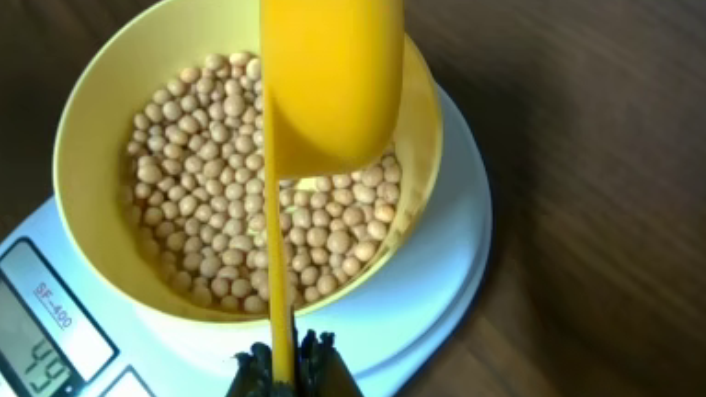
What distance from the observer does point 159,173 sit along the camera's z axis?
202 millimetres

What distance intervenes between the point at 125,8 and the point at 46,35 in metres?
0.044

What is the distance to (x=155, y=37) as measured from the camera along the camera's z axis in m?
0.201

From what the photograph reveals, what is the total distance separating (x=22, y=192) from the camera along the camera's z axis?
26.2 cm

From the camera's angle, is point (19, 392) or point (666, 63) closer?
point (19, 392)

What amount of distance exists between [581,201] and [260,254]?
137 mm

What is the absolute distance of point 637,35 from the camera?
283 millimetres

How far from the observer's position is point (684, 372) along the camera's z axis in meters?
0.230

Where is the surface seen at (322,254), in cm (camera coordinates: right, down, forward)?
(-1.1, 1.8, 19.6)

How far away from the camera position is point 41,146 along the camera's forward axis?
27.1 centimetres

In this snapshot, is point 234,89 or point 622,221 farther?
point 622,221

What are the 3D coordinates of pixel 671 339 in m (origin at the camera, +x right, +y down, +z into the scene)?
(0.115, 0.051, 0.235)

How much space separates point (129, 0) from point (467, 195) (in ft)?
0.676

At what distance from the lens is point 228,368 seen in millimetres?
208

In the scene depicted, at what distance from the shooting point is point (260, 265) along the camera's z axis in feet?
0.634

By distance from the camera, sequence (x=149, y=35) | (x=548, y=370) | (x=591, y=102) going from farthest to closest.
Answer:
(x=591, y=102), (x=548, y=370), (x=149, y=35)

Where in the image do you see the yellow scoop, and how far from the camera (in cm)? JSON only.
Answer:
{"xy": [333, 28], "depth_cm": 13.6}
